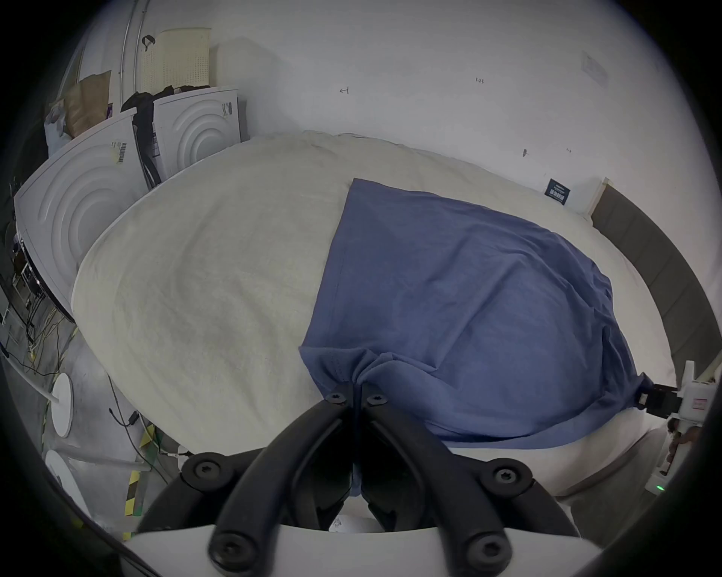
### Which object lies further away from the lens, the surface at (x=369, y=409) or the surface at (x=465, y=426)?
The surface at (x=465, y=426) is more distant.

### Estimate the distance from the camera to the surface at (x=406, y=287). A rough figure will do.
About 9 inches from the camera.

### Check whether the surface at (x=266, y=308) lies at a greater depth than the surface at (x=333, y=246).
Nope.

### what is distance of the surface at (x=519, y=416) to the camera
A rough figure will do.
The surface at (x=519, y=416) sits about 6 inches away.

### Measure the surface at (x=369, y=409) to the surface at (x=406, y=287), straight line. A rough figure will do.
Just about 7 inches.

